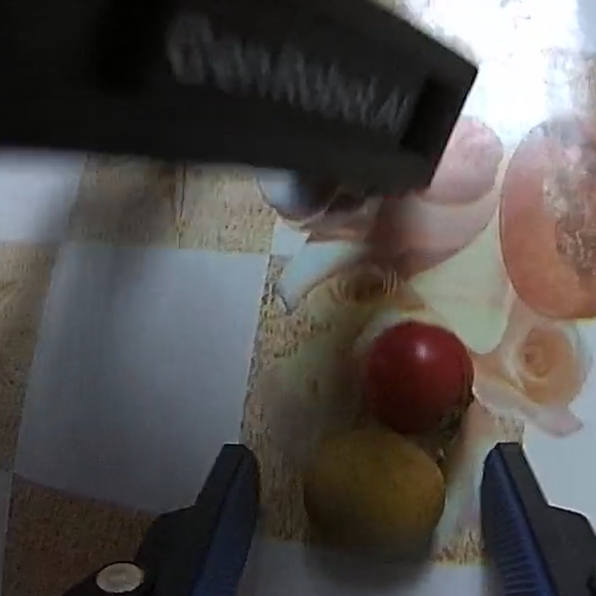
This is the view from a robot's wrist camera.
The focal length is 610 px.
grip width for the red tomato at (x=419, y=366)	2.1 centimetres
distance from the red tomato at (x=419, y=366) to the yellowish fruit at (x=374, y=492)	2.5 centimetres
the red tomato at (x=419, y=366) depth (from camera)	11.5 centimetres
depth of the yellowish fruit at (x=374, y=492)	10.9 centimetres
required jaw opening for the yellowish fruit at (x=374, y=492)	2.7 centimetres
